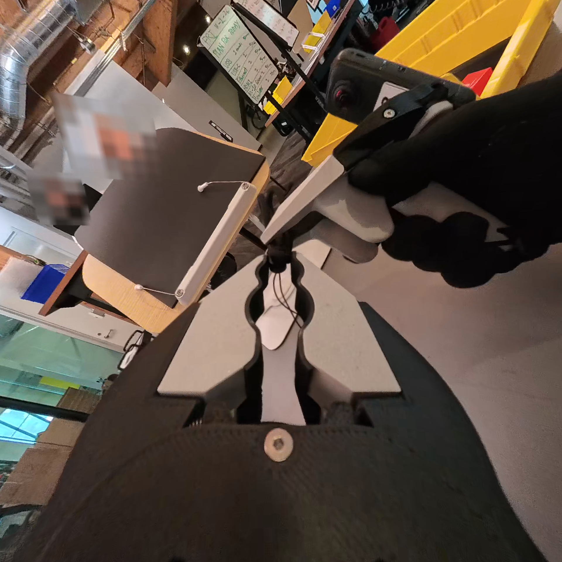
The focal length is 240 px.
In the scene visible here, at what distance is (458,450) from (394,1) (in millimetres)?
4399

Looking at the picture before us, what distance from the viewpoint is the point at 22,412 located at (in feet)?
12.659

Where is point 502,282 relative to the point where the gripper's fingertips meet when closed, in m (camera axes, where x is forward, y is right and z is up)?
(0.046, 0.185, -0.017)

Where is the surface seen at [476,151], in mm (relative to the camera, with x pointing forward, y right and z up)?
(118, 97, 65)

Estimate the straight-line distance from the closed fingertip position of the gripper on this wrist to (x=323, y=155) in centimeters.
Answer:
35.4

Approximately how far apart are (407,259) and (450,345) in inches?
4.12

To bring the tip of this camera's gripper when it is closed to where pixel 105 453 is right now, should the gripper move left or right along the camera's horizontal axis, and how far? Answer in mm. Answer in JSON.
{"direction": "left", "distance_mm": 38}

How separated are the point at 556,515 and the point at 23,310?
4.529m

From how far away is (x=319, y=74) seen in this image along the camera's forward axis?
6.447 ft

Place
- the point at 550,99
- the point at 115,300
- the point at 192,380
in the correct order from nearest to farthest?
the point at 192,380, the point at 550,99, the point at 115,300

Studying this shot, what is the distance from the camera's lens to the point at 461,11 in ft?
1.061

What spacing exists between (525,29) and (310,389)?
16.50 inches

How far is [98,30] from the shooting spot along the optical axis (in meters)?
2.991

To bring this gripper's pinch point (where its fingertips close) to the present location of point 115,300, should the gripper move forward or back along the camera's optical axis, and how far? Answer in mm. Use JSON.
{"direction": "forward", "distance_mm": 235}

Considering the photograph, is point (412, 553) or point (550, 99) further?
point (550, 99)

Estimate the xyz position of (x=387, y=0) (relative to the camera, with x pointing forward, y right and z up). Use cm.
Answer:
(279.1, 126.0, 332.1)

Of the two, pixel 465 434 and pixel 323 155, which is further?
pixel 323 155

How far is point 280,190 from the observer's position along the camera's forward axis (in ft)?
10.930

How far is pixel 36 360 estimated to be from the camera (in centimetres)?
385.4

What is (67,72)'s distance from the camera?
3059mm

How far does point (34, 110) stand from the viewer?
293.6cm

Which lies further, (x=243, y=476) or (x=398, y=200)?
(x=398, y=200)

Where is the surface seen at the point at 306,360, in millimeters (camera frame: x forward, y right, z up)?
(71, 8, -24)

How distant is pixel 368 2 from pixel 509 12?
386.6 centimetres

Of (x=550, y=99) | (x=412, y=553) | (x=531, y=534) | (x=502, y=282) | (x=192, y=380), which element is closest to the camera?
(x=412, y=553)

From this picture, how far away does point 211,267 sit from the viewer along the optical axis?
1.194ft

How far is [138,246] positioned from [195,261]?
0.444ft
